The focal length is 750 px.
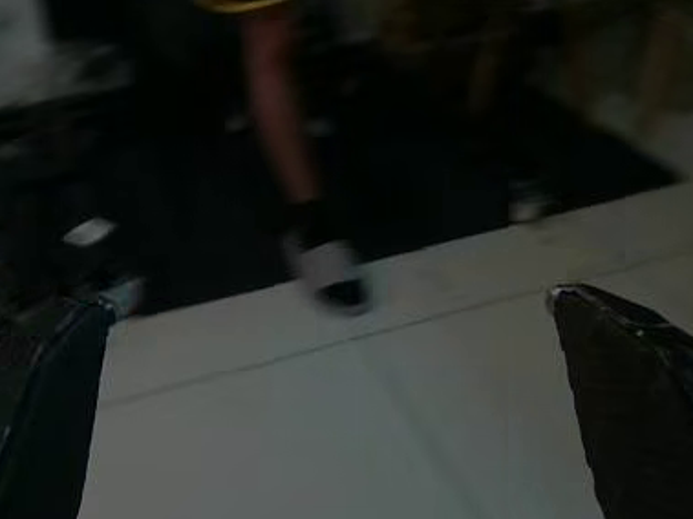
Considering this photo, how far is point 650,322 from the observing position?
0.098m

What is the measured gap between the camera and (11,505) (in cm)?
7.0

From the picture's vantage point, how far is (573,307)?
109 millimetres

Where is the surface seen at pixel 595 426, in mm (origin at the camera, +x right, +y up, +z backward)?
(32, -21, -101)

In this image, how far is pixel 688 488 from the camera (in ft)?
0.265

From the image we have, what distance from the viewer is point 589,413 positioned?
10.3cm

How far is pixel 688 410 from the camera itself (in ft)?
0.270

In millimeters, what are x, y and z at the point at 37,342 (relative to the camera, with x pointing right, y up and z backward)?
(-36, -10, -86)

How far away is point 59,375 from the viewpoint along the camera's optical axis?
0.275 feet

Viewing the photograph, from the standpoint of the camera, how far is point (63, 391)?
0.086 metres

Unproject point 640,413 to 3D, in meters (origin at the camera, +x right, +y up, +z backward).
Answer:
(0.033, -0.018, -0.090)

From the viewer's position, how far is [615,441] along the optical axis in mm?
95
